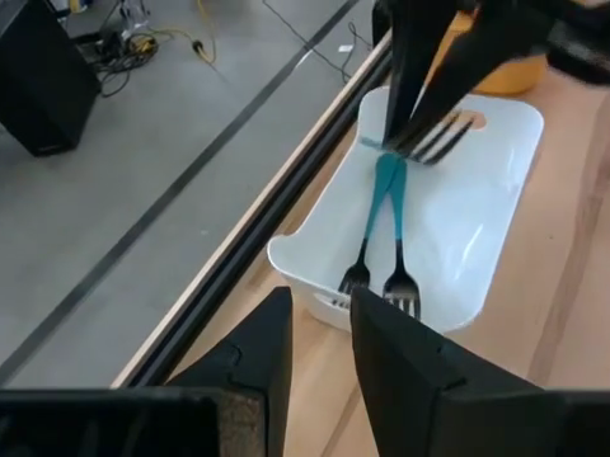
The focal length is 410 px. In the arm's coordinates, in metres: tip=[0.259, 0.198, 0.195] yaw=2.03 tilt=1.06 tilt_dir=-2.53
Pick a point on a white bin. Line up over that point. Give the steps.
White bin: at (453, 241)
Spot straight below the gripper: below the picture
Error right in the picture: about 0.078 m
Error up in the picture: about 0.152 m
Picture right, in the arm's axes = (cos(yaw), sin(yaw)) = (cos(2.03), sin(2.03)) = (-0.443, 0.896)
Picture up, in the arm's axes = (-sin(yaw), cos(yaw)) = (-0.896, -0.443)
Move = error right * picture right + error up * picture up = 0.078 * (-0.443, 0.896) + 0.152 * (-0.896, -0.443) = (-0.171, 0.003) m
Goal = tip + move = (0.259, 0.198) + (-0.171, 0.003) = (0.088, 0.201) m
Distance to move = sqrt((-0.171)^2 + 0.003^2) = 0.171 m
Already lined up (within 0.02 m)? 0.171 >= 0.02, so no
